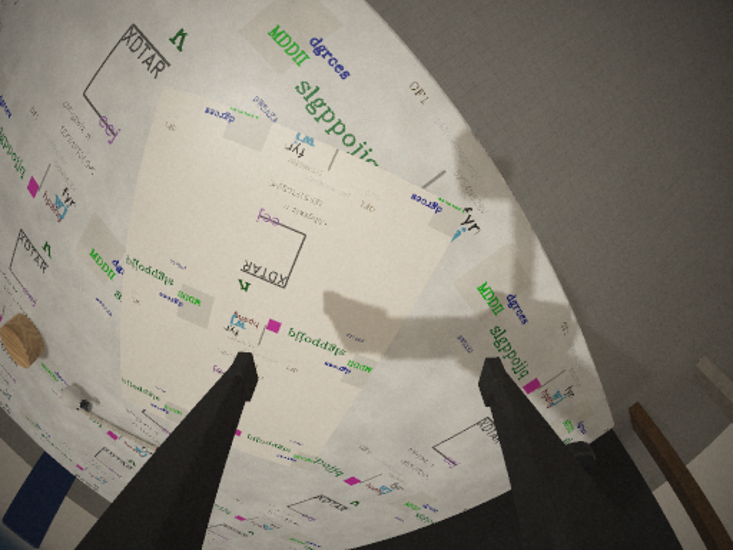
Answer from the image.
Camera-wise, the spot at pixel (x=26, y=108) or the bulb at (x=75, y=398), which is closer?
spot at pixel (x=26, y=108)

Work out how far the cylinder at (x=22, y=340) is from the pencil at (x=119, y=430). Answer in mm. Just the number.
151

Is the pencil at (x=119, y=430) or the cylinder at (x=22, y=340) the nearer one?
cylinder

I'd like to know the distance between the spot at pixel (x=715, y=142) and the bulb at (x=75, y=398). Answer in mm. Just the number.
2137

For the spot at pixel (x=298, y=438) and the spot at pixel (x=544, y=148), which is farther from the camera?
spot at pixel (x=544, y=148)

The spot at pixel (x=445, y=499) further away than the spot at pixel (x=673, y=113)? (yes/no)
No.

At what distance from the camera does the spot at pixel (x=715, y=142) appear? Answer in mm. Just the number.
862

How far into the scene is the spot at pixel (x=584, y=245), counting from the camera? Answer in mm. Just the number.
1068

